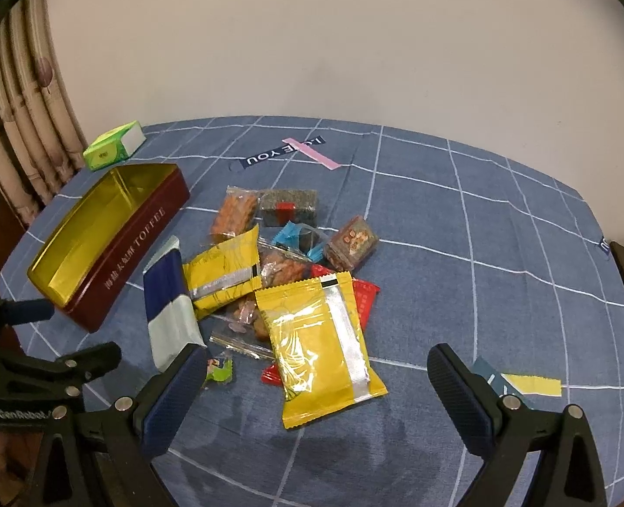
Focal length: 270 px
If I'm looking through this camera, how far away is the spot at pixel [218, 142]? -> 44.7 centimeters
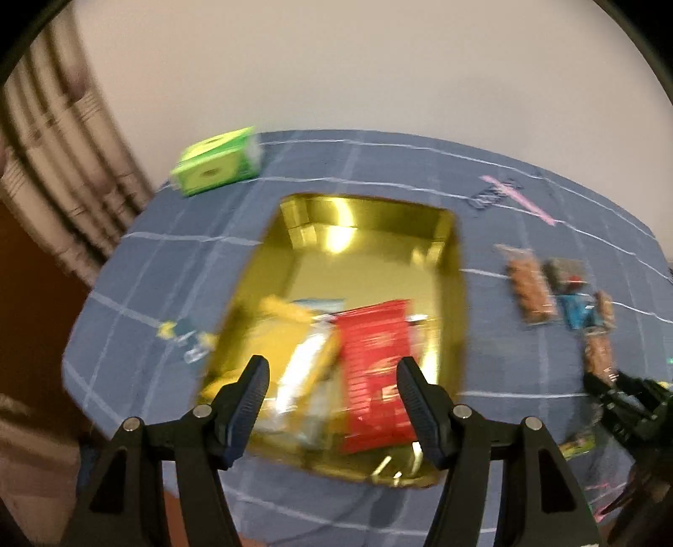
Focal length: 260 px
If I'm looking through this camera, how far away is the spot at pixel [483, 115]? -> 32.0 centimeters
